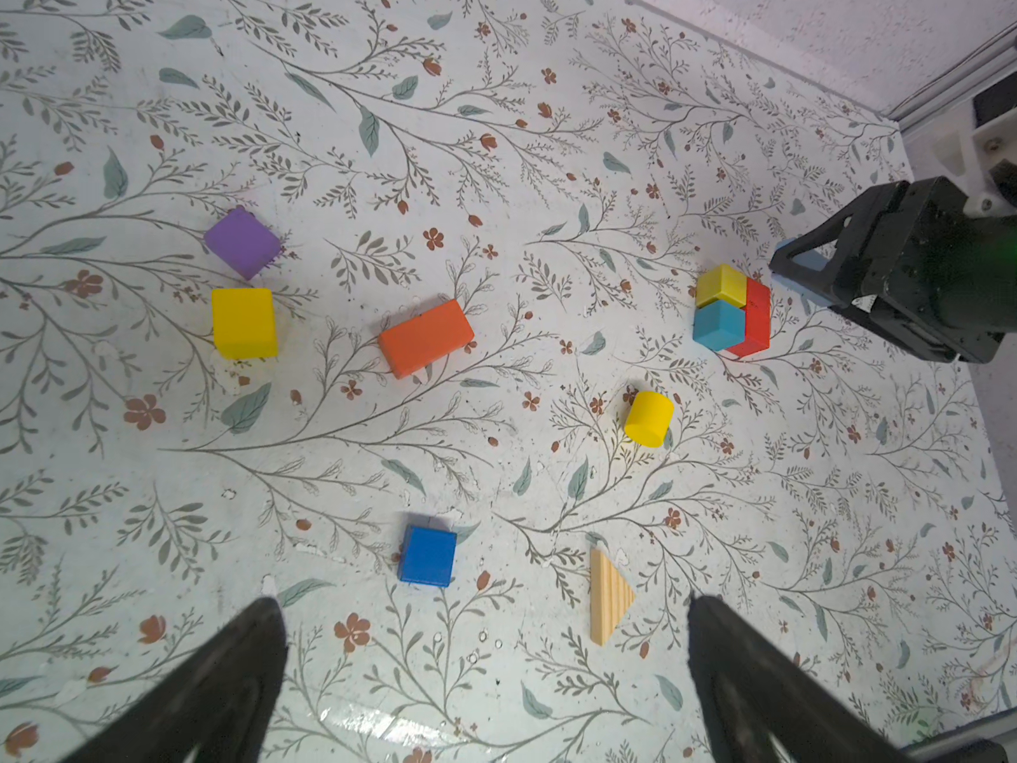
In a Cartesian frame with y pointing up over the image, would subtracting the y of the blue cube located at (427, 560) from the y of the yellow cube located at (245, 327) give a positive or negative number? Positive
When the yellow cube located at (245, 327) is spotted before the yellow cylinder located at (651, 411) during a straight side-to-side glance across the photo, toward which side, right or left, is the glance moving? Right
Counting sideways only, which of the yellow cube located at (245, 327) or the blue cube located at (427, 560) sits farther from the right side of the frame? The yellow cube
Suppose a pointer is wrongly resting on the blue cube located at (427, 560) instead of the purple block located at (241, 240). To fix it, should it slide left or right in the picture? Left
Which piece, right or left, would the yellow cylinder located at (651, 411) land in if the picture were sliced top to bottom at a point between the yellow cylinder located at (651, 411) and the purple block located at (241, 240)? Right
